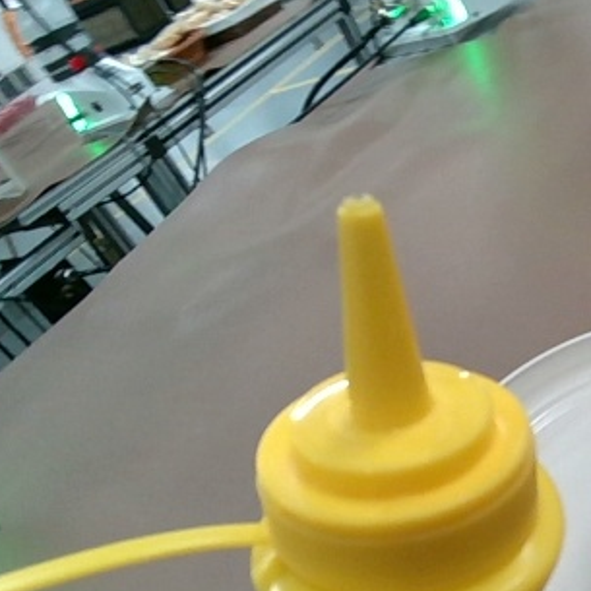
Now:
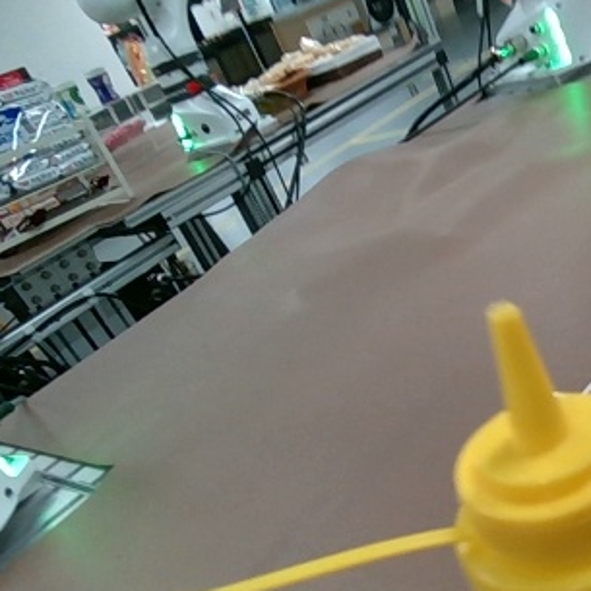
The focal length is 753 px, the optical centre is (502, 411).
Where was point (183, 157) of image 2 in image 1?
[76, 140]
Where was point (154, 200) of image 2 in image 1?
[48, 193]
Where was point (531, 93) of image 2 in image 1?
[428, 55]
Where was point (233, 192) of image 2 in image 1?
[135, 174]
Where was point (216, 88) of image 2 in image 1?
[101, 62]
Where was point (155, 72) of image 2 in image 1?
[34, 48]
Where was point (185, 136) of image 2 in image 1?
[76, 116]
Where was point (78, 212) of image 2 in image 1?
out of view
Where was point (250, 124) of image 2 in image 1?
[144, 100]
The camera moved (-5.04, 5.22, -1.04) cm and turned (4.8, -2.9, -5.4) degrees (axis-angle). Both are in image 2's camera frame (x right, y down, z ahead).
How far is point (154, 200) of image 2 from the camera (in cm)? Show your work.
Same point in image 1: (48, 193)
Lens distortion: small
With the camera's turn undone = (48, 193) rotated by (-4.8, 2.9, 5.4) degrees = (126, 227)
Shift in x = 126 - 154 = -28 px
Pixels from centre = 126 - 502 = -376 px
Depth = (focal length * move right - pixels from centre * move ahead) / shift = (753 * (-5.04) - (-376) * (-1.04)) / (-28) = (-3795.12 - 391.04) / (-28) = -4186.16 / (-28) = 149.5 cm
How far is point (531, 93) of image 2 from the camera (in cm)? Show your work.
Same point in image 1: (428, 55)
Lens distortion: small
With the camera's turn undone = (428, 55) rotated by (-4.8, 2.9, 5.4) degrees = (498, 127)
Shift in y = 127 - 93 = 34 px
Pixels from centre = 127 - 411 = -284 px
Depth = (focal length * move down - pixels from centre * move ahead) / shift = (753 * 5.22 - (-284) * (-1.04)) / 34 = (3930.66 - 295.36) / 34 = 3635.3 / 34 = 106.9 cm
